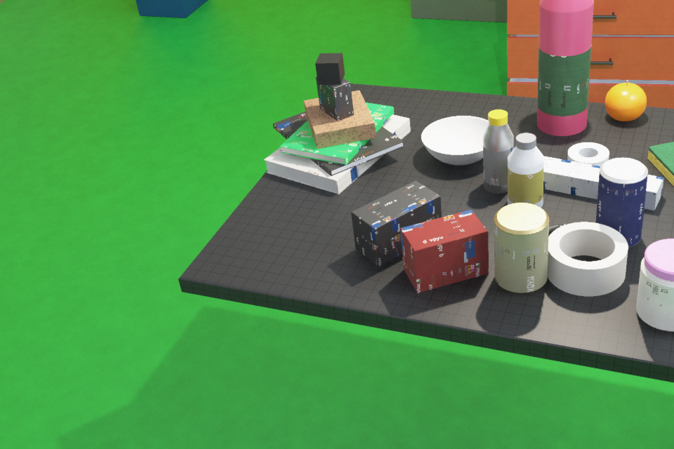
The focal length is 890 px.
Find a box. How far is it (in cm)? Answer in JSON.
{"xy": [389, 220], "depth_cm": 130.4}
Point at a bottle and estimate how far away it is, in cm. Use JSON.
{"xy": [525, 172], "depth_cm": 135.9}
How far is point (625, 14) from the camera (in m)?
2.888
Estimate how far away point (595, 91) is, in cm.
305.7
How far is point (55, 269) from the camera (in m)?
2.789
